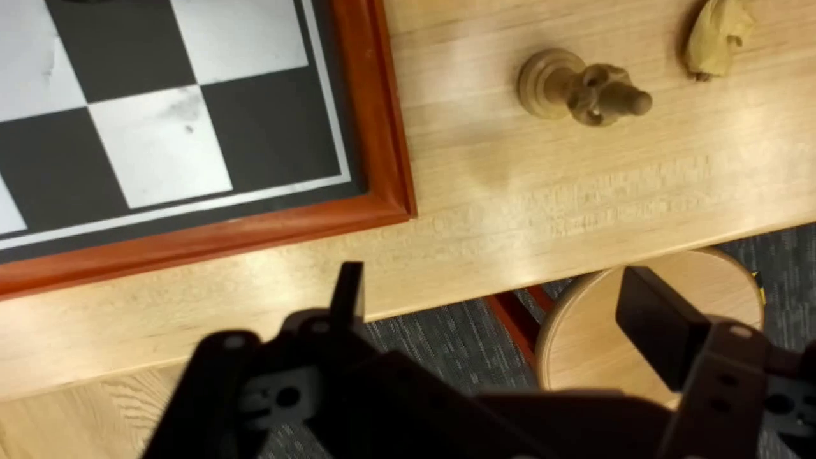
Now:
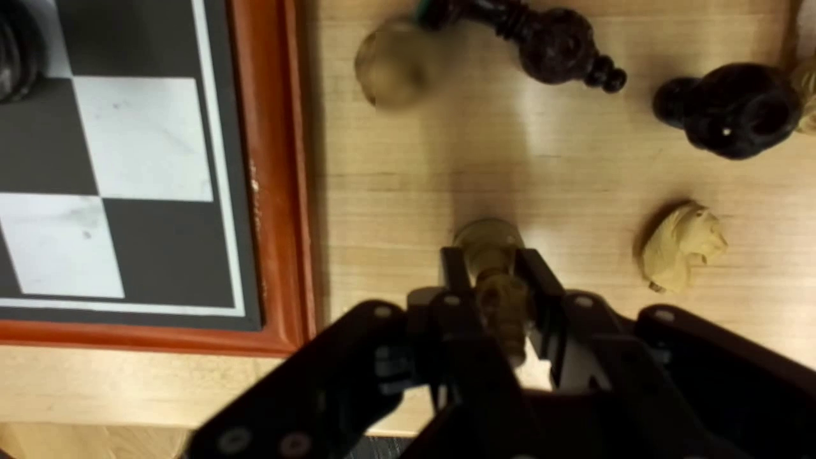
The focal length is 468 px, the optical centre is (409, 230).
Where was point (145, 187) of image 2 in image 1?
[241, 66]
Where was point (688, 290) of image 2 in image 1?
[728, 78]
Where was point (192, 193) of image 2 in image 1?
[287, 61]
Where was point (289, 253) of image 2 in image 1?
[382, 108]
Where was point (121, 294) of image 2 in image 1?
[229, 186]
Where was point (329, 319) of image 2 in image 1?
[417, 183]
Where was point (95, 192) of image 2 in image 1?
[193, 81]
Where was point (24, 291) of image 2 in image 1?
[131, 206]
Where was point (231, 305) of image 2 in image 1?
[337, 171]
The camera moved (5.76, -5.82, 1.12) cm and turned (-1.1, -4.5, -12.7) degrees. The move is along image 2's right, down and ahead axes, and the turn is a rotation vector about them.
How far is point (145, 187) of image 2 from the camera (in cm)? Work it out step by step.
In image 1: (241, 66)
Lens distortion: small
With the camera's turn undone = (241, 66) rotated by (1.1, 4.5, 12.7) degrees = (320, 31)
Disparity in x = 320 - 145 = 175 px
Pixels from centre = 320 - 409 = -89 px
Depth = (focal length * move right - pixels from centre * move ahead) / disparity = (468 * 5.76 - (-89) * 1.12) / 175 = (2695.68 - (-99.68)) / 175 = 2795.36 / 175 = 16.0 cm
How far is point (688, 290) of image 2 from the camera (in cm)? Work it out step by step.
In image 1: (728, 78)
Lens distortion: small
With the camera's turn undone = (728, 78) rotated by (1.1, 4.5, 12.7) degrees = (816, 142)
Disparity in y = 142 - 290 = -148 px
Pixels from centre = 142 - 230 = -88 px
Depth = (focal length * move down - pixels from centre * move ahead) / disparity = (468 * (-5.82) - (-88) * 1.12) / (-148) = (-2723.76 - (-98.56)) / (-148) = -2625.2 / (-148) = 17.7 cm
